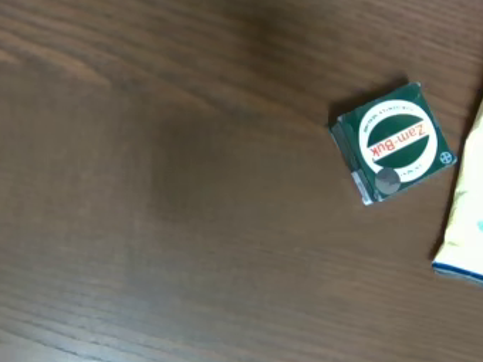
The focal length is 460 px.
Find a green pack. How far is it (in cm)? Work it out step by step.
Position in the image: (389, 138)
Opposite edges: (348, 164), (436, 123)
Span in pixels = sqrt((436 - 348)**2 + (164 - 123)**2) = 97 px
Real span ~ 6.5 cm
Distance = focal length * real span / span in pixels = 460 * 6.5 / 97 = 30.8 cm
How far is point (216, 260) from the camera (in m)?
0.310
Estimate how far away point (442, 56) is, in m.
0.339
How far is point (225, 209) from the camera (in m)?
0.313
